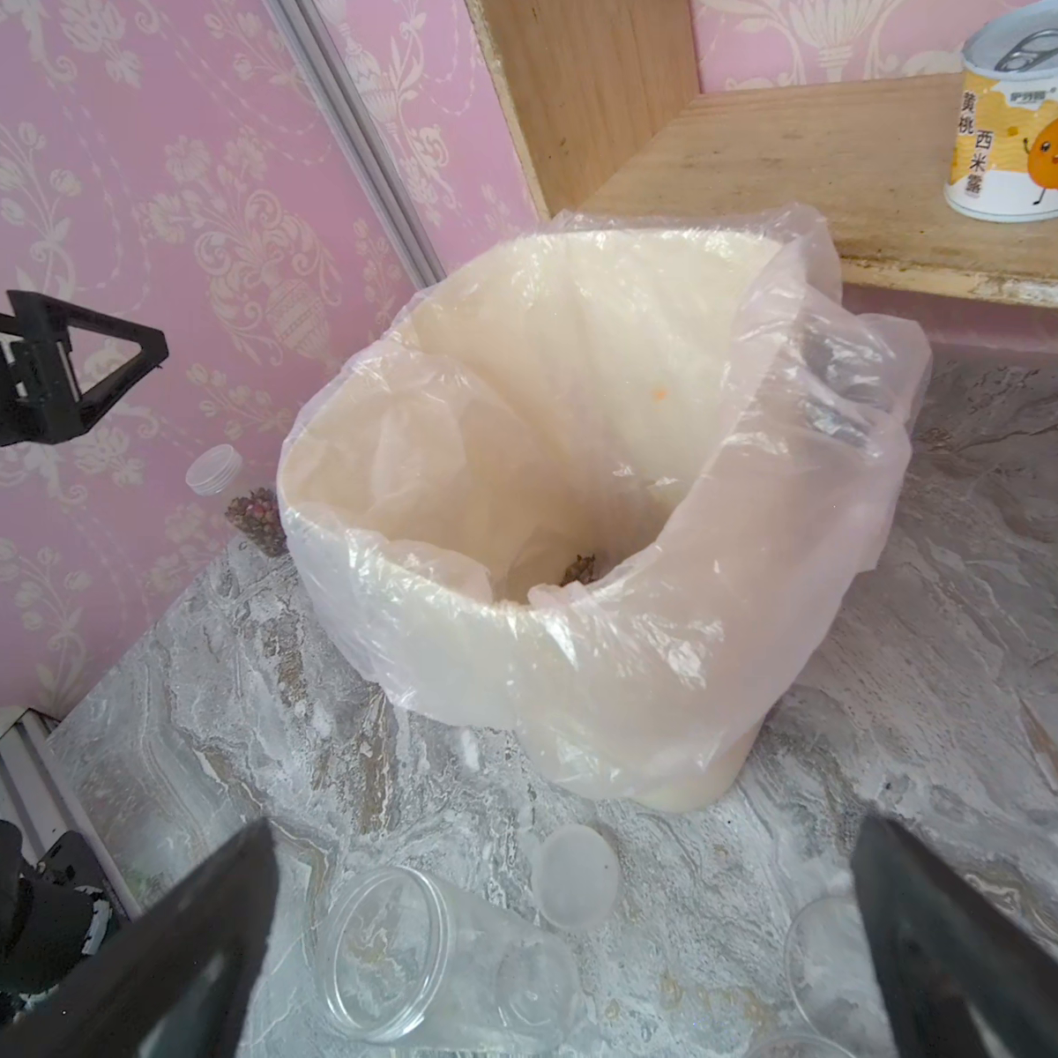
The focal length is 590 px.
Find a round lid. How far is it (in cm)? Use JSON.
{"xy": [574, 879], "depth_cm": 38.0}
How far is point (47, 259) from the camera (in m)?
0.591
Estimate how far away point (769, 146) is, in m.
0.418
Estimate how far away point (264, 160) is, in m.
0.723
